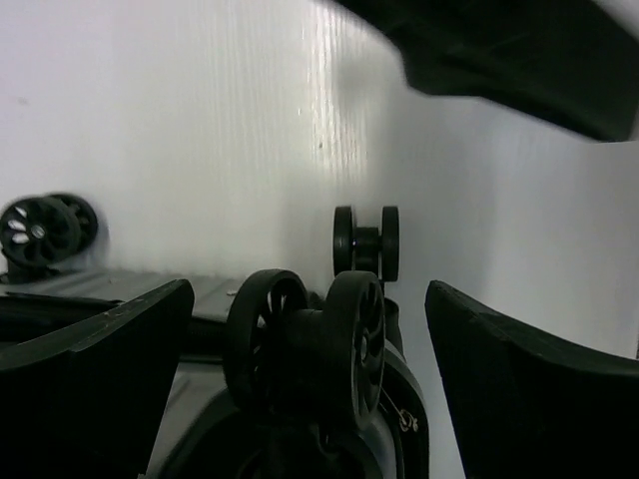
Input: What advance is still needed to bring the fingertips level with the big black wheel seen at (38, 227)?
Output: 112 mm.
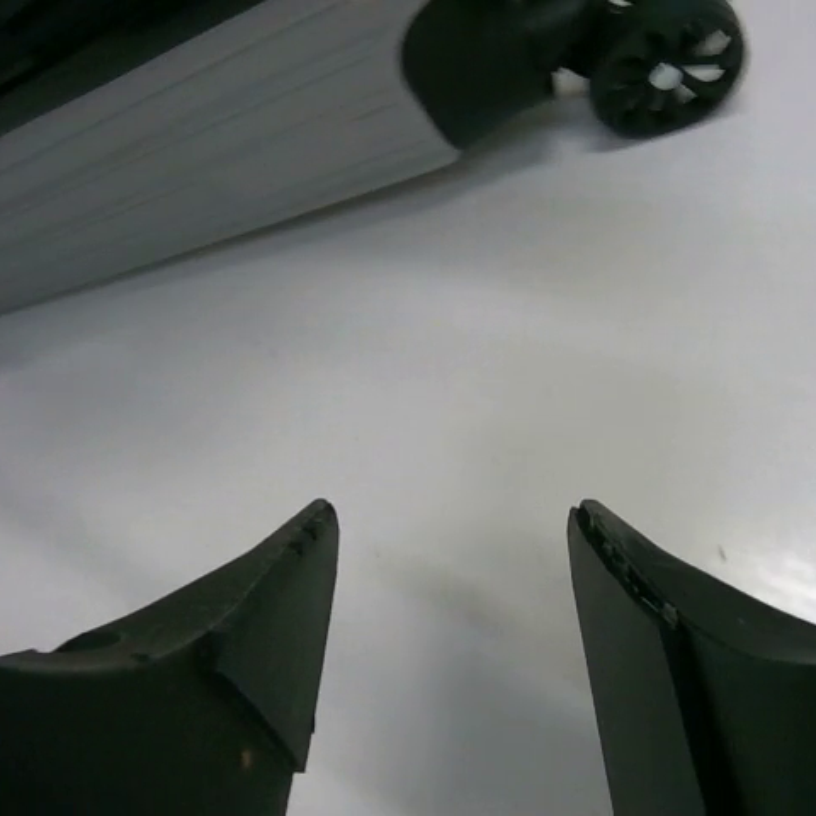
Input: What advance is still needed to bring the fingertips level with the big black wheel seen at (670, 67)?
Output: 154 mm.
